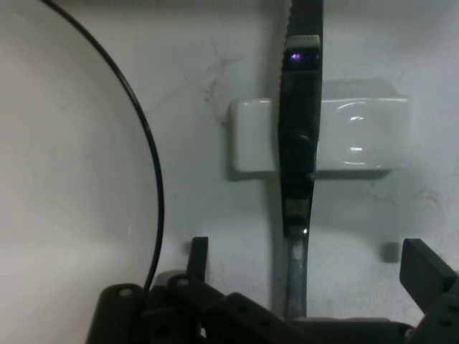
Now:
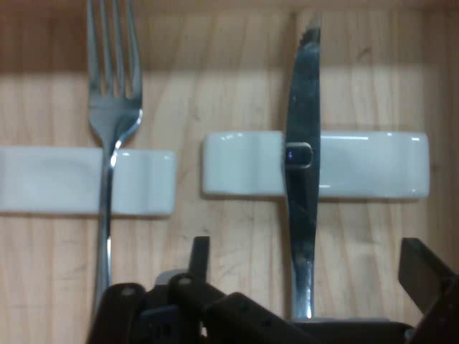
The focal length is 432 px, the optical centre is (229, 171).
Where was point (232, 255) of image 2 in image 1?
out of view
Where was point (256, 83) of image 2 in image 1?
out of view
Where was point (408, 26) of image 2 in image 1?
out of view
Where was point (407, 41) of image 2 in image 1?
out of view
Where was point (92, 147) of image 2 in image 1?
out of view
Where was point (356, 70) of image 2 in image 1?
out of view
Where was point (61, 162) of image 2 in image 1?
out of view
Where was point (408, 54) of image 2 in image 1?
out of view
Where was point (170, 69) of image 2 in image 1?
out of view
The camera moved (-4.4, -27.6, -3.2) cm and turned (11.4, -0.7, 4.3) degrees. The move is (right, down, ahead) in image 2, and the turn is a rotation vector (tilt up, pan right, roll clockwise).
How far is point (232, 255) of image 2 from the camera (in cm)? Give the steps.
In image 1: out of view, so can't triangulate
Estimated depth ≈ 23.3 cm
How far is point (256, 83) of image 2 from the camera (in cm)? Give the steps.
In image 1: out of view, so can't triangulate
Estimated depth ≈ 23.7 cm
